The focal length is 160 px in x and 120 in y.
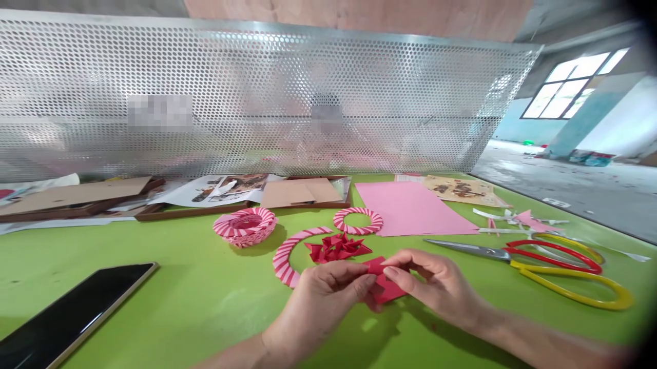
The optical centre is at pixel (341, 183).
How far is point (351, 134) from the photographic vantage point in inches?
41.47

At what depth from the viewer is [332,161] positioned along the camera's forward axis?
0.800 m

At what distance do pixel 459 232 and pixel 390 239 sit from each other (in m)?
0.148

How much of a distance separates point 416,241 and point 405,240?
0.020 metres

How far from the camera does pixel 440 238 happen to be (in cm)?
31.5

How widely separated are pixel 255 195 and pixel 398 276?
40.7cm

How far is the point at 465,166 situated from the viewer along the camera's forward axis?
66.4 centimetres

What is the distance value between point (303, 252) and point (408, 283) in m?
0.178

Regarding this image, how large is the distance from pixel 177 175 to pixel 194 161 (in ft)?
0.517

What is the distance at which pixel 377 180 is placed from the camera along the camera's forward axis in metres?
0.591

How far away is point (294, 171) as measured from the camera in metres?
0.666

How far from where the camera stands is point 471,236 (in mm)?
319

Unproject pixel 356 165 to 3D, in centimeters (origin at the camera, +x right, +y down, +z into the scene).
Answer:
(7.3, -11.5, 78.4)

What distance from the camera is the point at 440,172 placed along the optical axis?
697mm

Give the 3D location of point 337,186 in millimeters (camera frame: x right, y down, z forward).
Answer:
(-13, 15, 504)

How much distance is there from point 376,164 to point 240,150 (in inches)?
30.36

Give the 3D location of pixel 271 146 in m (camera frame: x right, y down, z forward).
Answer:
(-0.442, -0.310, 1.027)

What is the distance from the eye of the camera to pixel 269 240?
1.006 ft
